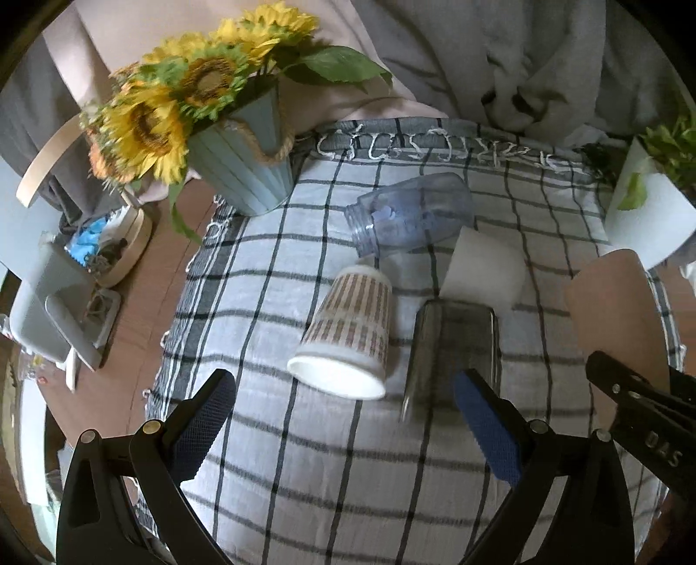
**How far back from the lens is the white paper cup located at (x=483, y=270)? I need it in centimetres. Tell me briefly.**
Somewhere near 19.1 centimetres.

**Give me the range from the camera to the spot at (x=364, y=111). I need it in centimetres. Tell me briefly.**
It's about 34.7 centimetres away.

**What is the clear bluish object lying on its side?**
It is a transparent bottle or jar.

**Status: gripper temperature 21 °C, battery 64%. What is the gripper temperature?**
The gripper temperature is 21 °C.

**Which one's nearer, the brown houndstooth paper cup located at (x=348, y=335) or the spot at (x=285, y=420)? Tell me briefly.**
Closer: the brown houndstooth paper cup located at (x=348, y=335)

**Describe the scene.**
A black gripper reaches over a white cloth with dark checked lines, where a patterned paper cup, a clear bluish bottle and other containers lie. Sunflowers in a blue-grey pot stand at the upper left, with another plant in a white pot on the right. Grey and pale pinkish fabric hangs in the background.

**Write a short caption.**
A robot gripper hovers over cups and containers on a checked cloth beside a pot of sunflowers.

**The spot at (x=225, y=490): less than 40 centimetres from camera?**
Yes.

